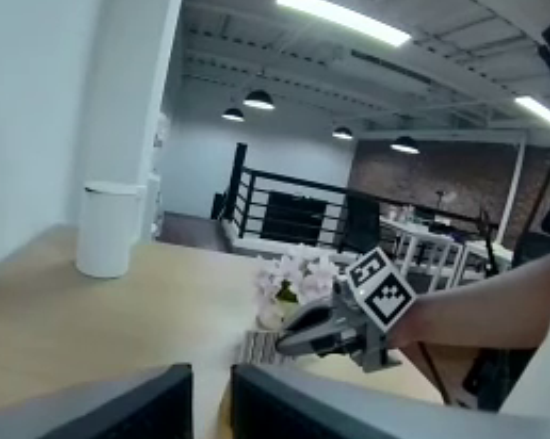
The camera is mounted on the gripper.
> For this image, is the camera closer to point (x=342, y=148) or not, when compared with point (x=73, y=148)? Return a boolean.
false
> Point (x=73, y=148) from point (x=342, y=148), distance (metres)? Tell me briefly.
I'd say 4.0 metres.
> Distance of point (x=429, y=54) from the lens (metres)? Tell me briefly.
Depth: 3.6 metres.
> At what distance from the camera does point (x=65, y=352) appear (metres)? Tell me briefly.
Point (x=65, y=352) sits about 0.4 metres away.
> Point (x=188, y=41) is it farther from camera than point (x=412, y=175)? Return a boolean.
false
